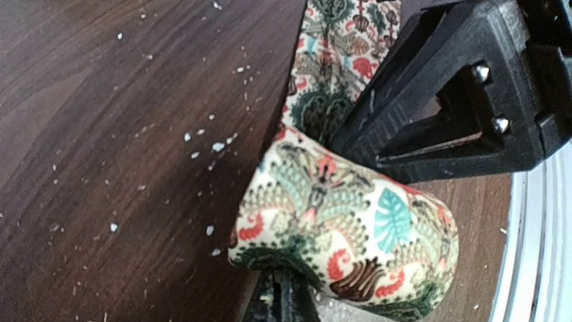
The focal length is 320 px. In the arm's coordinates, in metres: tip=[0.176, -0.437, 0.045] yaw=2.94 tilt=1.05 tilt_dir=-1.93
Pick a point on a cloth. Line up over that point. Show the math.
Cloth: pixel (373, 241)
Where the gripper would land: (281, 280)
Gap right in the picture ~ 0.013 m
Gap up in the picture ~ 0.005 m
Picture right, in the arm's axes = (cos(yaw), sin(yaw)) = (cos(2.94), sin(2.94)) = (-0.980, 0.200)
Picture up, in the arm's axes = (-sin(yaw), cos(yaw)) = (-0.200, -0.980)
Move = gap right * picture right + gap up * picture up = 0.013 * (-0.980, 0.200) + 0.005 * (-0.200, -0.980) = (-0.014, -0.002) m
Target = tip + move = (0.176, -0.437) + (-0.014, -0.002) = (0.162, -0.439) m
Distance to move = sqrt((-0.014)**2 + (-0.002)**2) = 0.014 m
Lined up before moving (within 0.02 m)? 0.014 < 0.02, so yes
